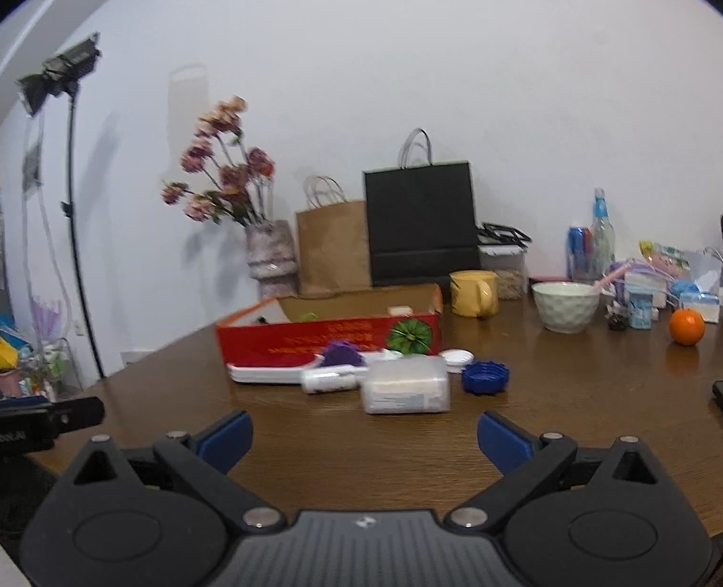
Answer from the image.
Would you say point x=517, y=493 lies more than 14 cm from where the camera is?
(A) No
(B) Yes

(A)

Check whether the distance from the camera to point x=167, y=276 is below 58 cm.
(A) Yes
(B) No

(B)

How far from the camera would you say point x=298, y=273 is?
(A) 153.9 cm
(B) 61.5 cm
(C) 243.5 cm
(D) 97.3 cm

(D)

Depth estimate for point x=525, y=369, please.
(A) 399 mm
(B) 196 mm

(A)

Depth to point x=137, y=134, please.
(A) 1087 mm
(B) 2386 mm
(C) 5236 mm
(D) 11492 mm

(A)

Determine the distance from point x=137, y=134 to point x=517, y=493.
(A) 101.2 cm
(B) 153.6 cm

(B)

